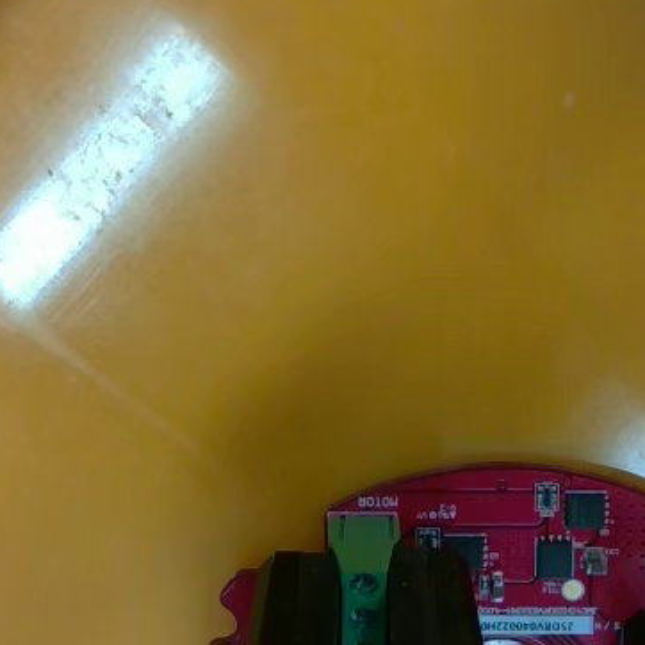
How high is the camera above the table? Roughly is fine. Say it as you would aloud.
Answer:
nine centimetres
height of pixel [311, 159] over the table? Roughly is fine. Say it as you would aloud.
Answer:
zero centimetres
